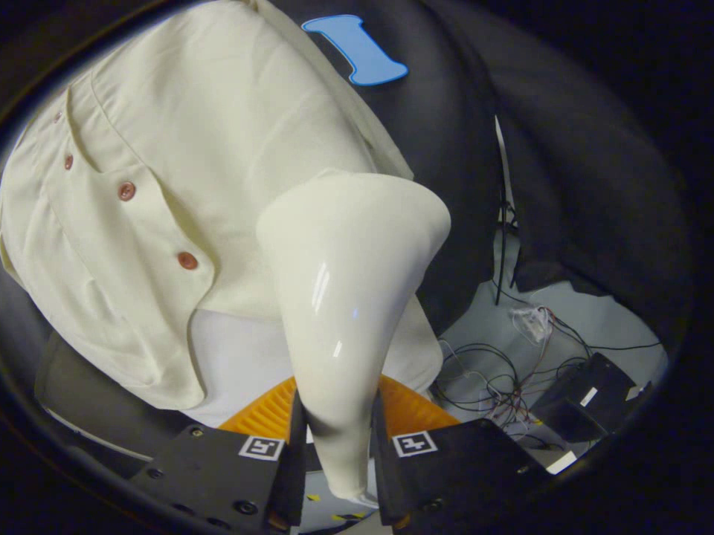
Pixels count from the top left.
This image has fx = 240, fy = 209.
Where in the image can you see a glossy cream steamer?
(343, 296)

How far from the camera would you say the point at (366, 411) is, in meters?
Maybe 0.097 metres.

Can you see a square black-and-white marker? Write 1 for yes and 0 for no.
1

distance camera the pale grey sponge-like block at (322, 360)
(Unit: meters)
I can't answer that: there isn't a pale grey sponge-like block in the photo.

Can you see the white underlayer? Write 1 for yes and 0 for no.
1

